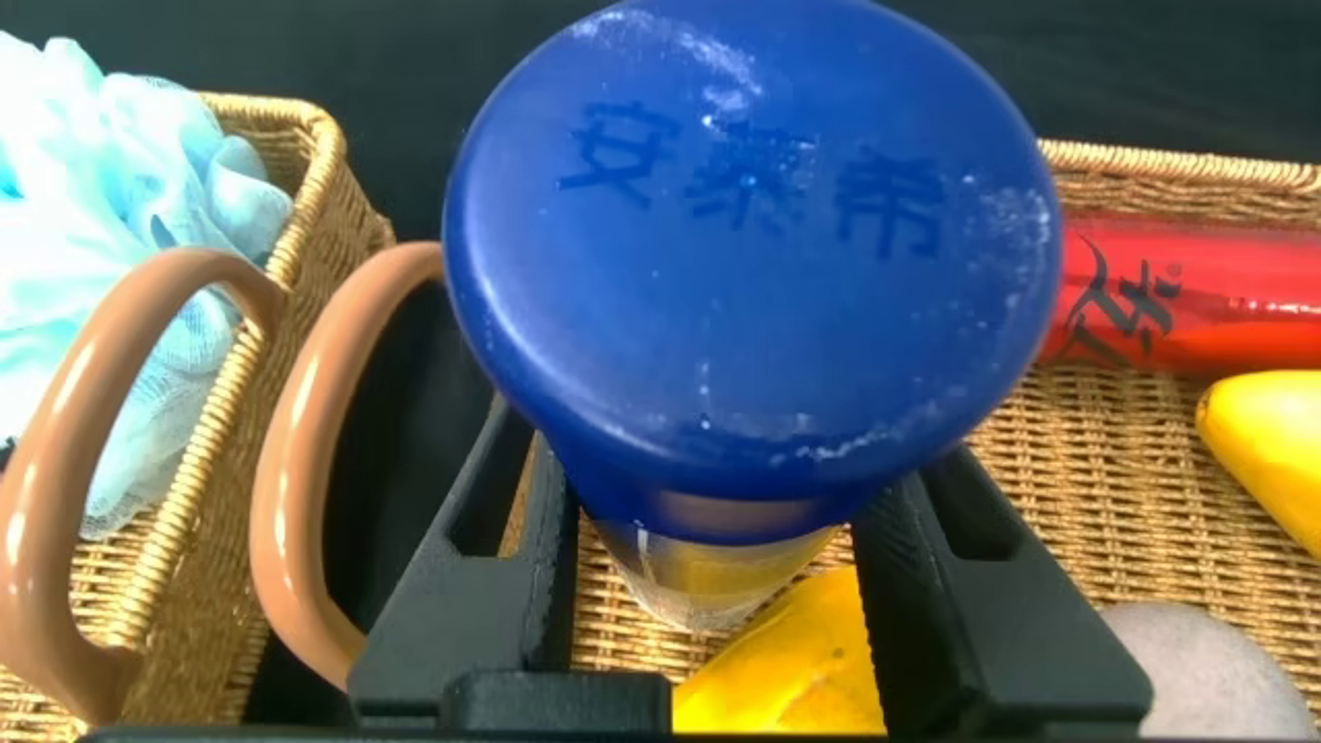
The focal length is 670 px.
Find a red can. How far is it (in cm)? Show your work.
Position in the image: (1187, 310)
Endpoints: (1178, 371), (1191, 223)
Size in pixels = √((1191 - 1178)² + (371 - 223)²) = 149 px
Actual size ≈ 5.3 cm
Depth = focal length · actual size / size in pixels = 670 · 5.3 / 149 = 23.8 cm
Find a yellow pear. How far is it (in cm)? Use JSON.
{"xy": [1264, 434], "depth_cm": 21.1}
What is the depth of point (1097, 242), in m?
0.233
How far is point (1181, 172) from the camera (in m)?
0.246
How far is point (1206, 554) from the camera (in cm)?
23.5
